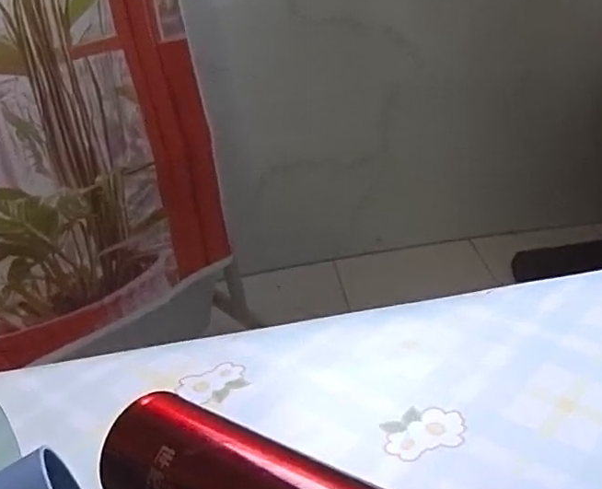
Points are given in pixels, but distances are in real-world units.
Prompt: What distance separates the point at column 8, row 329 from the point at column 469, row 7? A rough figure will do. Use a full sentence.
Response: Between the point at column 8, row 329 and the point at column 469, row 7, the distance is 1.0 m.

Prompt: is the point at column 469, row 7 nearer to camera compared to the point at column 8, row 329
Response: no

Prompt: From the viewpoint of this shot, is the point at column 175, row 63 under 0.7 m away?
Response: no

